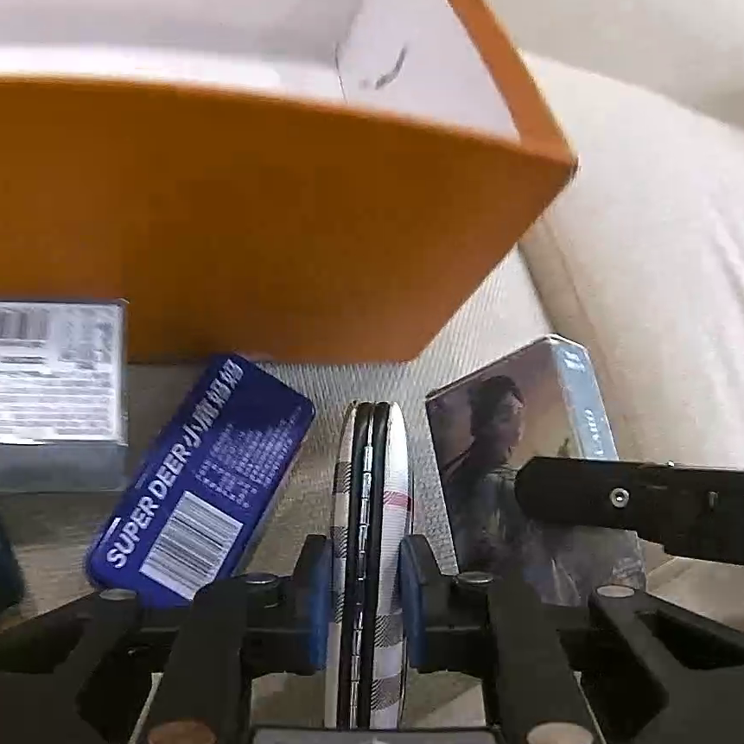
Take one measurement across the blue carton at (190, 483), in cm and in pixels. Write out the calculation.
True size ≈ 3.9 cm
Edge pixels: (147, 457), (260, 526)
Size in pixels = √((260 - 147)² + (526 - 457)²) = 132 px
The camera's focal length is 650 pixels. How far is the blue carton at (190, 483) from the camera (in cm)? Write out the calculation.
Distance from the camera = focal length · true size / size in pixels = 650 · 3.9 / 132 = 19.2 cm
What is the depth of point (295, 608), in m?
0.100
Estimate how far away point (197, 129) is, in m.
0.126
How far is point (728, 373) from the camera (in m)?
0.353
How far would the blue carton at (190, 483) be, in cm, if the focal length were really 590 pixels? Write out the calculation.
Distance from the camera = focal length · true size / size in pixels = 590 · 3.9 / 132 = 17.4 cm
